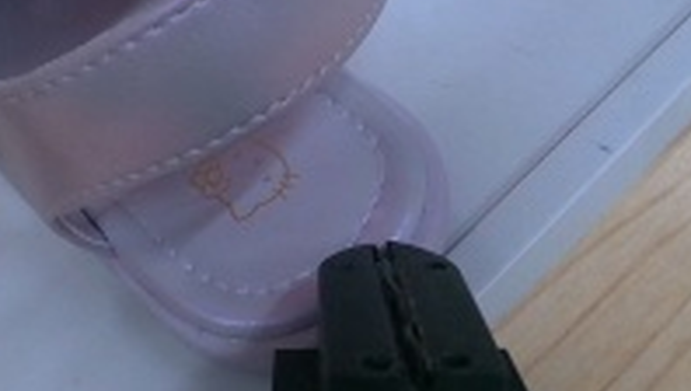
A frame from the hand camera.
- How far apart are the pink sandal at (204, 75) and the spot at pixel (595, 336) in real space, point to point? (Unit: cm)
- 7.4 centimeters.
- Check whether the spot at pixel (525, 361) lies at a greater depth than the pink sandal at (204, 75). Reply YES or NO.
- YES.
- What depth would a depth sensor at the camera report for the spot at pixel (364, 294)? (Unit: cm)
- 8.7 centimeters.
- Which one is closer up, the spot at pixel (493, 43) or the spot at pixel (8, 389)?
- The spot at pixel (8, 389).
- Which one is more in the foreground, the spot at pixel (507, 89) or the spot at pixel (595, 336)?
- The spot at pixel (595, 336).
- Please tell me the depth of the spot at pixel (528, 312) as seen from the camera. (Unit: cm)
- 12.7 centimeters.
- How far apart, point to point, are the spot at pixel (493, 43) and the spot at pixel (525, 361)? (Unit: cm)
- 6.3 centimeters.
